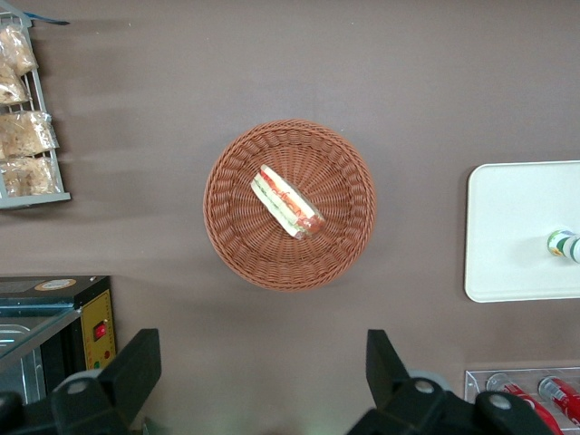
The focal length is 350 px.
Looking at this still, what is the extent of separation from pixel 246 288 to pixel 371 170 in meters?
0.309

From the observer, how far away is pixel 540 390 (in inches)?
26.48

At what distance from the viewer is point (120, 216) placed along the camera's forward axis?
0.620 meters

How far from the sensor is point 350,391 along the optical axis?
679 millimetres

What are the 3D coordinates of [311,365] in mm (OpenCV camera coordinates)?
(36, 274, 669)

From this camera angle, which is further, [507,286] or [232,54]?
[507,286]

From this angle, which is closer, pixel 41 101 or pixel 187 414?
pixel 41 101

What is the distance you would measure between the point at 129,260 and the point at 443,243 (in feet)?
1.875

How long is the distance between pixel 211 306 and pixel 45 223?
0.328 meters

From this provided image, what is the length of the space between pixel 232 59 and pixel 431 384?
0.593m

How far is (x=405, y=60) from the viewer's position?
58.6 cm

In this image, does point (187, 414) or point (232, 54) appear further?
point (187, 414)

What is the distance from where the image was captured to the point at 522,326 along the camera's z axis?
26.29 inches

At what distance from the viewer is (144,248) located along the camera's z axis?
631 mm

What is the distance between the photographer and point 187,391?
67.3 centimetres

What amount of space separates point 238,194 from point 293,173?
0.326ft

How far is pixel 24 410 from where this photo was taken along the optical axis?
9.5 centimetres

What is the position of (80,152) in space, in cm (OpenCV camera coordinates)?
(-36.4, -11.9, 59.9)

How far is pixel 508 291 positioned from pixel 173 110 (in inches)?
26.97

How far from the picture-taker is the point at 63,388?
0.096 metres

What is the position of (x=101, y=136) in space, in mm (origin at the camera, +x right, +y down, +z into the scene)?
(-325, -146, 595)
